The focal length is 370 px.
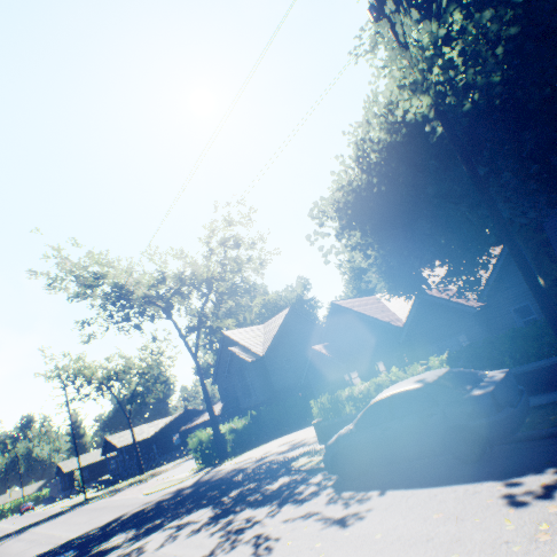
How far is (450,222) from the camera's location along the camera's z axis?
1053cm

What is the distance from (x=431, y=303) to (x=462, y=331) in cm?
233

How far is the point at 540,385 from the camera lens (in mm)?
8955

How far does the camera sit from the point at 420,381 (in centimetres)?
745

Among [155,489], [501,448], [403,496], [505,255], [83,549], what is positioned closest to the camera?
[403,496]

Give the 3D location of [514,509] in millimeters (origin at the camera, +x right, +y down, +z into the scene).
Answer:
(2937, 2875, 4197)

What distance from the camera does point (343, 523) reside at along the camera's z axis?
5.94m

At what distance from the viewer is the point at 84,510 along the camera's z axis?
91.7 feet

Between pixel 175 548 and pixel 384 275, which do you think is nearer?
pixel 175 548

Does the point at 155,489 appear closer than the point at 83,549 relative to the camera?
No

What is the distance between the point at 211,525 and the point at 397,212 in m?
9.61

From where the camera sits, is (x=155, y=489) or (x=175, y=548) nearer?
(x=175, y=548)

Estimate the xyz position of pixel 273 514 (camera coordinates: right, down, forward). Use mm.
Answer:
(-85, 5312, 8084)

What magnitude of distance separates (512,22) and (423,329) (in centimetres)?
1657

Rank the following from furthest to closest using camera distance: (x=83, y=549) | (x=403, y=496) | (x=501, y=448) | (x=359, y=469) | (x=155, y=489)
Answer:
(x=155, y=489)
(x=83, y=549)
(x=359, y=469)
(x=501, y=448)
(x=403, y=496)

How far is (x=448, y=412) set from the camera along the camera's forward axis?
6.57 metres

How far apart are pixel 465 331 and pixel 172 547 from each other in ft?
54.9

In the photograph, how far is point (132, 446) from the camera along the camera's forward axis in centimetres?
6630

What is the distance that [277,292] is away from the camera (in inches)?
3103

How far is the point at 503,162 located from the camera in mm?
9044

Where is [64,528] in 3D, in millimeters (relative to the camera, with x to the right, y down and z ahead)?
(-11796, 14010, 21057)

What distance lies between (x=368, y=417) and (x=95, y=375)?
169 ft

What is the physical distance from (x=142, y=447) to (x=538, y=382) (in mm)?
65918
